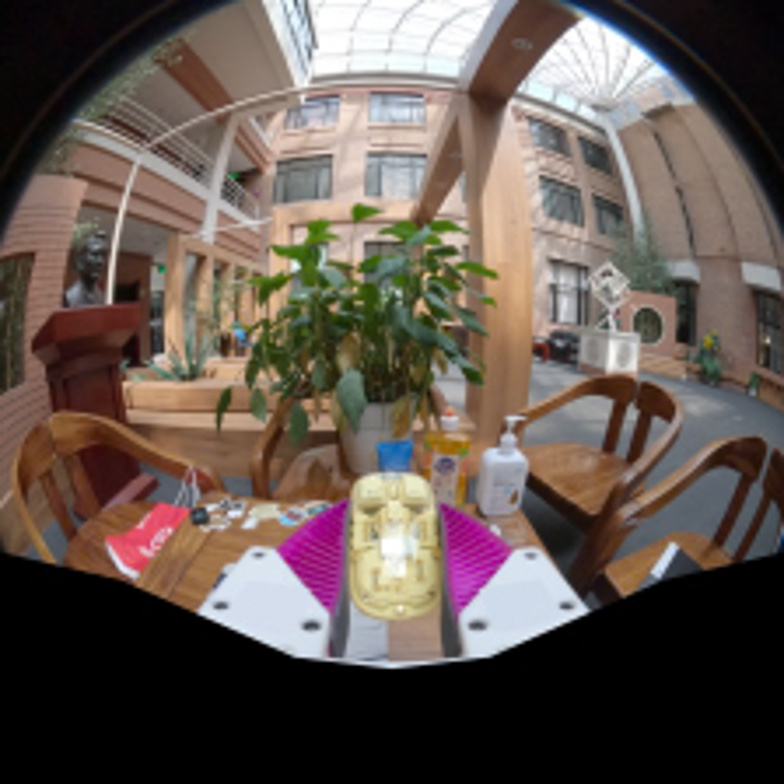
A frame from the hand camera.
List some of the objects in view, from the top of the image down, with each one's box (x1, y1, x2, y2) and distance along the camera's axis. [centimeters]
1. white cube sculpture: [578, 262, 640, 378], 468.3 cm
2. wooden chair: [514, 374, 682, 532], 88.7 cm
3. orange bottle: [424, 406, 472, 508], 50.2 cm
4. white pump bottle: [476, 416, 528, 514], 51.6 cm

